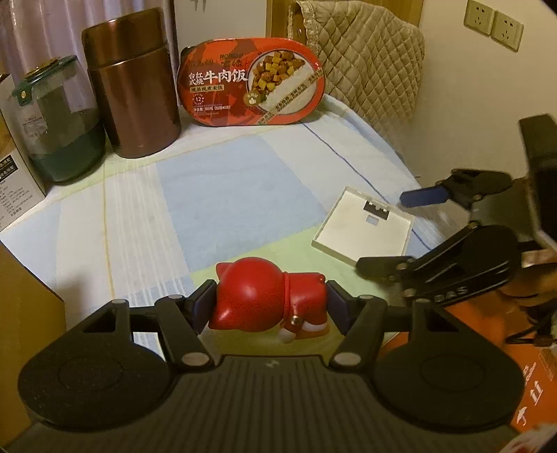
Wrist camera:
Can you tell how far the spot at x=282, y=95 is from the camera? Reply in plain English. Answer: It's 33.9 cm away.
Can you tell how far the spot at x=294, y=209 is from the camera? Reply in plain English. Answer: It's 26.5 cm away.
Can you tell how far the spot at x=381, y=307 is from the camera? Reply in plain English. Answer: It's 9.0 cm away.
